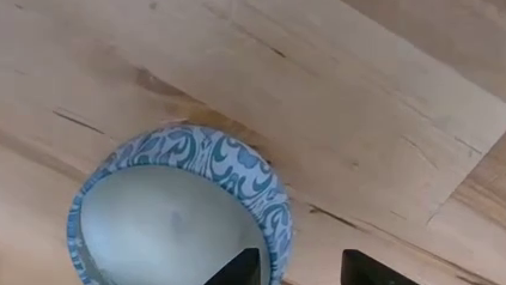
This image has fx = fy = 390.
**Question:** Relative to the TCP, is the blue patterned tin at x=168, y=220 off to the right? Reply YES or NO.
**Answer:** NO.

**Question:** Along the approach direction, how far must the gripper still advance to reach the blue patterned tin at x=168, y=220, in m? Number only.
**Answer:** 0.007

